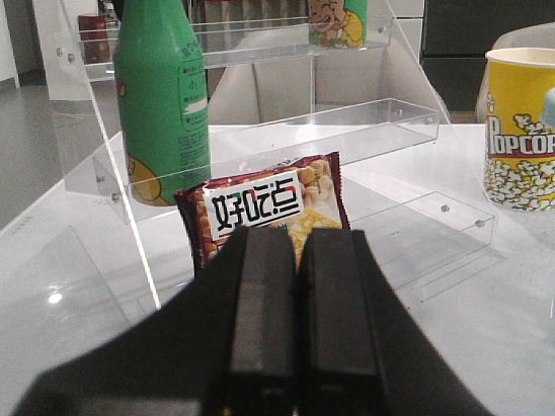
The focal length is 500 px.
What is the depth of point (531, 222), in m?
0.572
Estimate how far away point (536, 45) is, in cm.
110.9
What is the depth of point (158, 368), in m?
0.064
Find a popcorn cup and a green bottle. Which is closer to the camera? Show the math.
Popcorn cup: pixel (525, 150), depth ≈ 56.8 cm
Green bottle: pixel (158, 56), depth ≈ 35.1 cm
Depths: 35.1 < 56.8
Closer to the camera: green bottle
